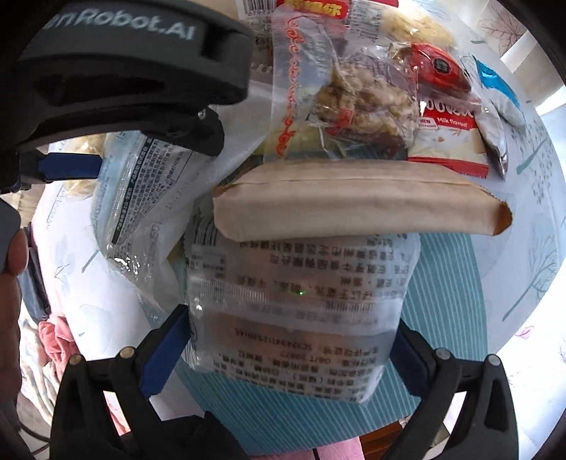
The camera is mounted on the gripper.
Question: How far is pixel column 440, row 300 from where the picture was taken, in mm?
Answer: 101 millimeters.

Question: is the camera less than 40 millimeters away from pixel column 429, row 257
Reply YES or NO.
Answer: NO.

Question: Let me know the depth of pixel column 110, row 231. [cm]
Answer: 9.2 centimeters.

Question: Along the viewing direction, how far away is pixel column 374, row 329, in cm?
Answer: 7.7 centimeters.

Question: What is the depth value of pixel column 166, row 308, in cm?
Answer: 12.3 centimeters.

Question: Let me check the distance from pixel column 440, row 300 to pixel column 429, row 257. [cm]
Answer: 2.9 centimeters.

